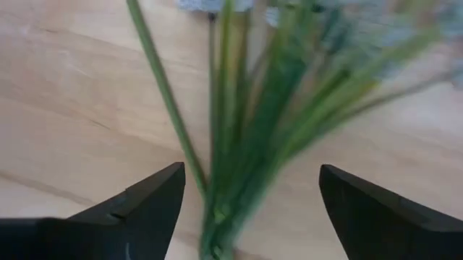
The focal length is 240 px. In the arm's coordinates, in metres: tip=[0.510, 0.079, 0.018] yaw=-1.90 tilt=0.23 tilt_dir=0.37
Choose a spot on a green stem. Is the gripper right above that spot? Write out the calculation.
Green stem: pixel (142, 31)
Where the gripper would land: (257, 161)
Offset right in the picture ≈ -0.062 m
Offset up in the picture ≈ 0.068 m
Picture right, in the arm's axes = (cos(yaw), sin(yaw)) = (cos(-1.90), sin(-1.90)) = (-0.323, -0.946)
Picture up, in the arm's axes = (-sin(yaw), cos(yaw)) = (0.946, -0.323)
Move = offset right * picture right + offset up * picture up = -0.062 * (-0.323, -0.946) + 0.068 * (0.946, -0.323) = (0.084, 0.037) m
Goal = tip + move = (0.510, 0.079) + (0.084, 0.037) = (0.594, 0.116) m
Length of the move = sqrt(0.084^2 + 0.037^2) = 0.092 m
Lined up (within 0.02 m)? 0.092 >= 0.02, so no
